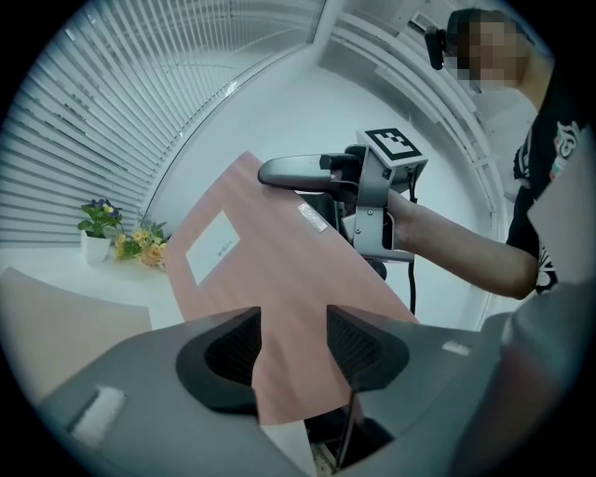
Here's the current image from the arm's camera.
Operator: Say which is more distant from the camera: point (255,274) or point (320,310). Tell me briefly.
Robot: Point (255,274) is deeper.
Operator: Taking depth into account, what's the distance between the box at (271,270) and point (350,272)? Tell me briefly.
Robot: The distance is about 7.1 centimetres.
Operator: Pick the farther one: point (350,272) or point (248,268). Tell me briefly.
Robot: Point (248,268), it's more distant.
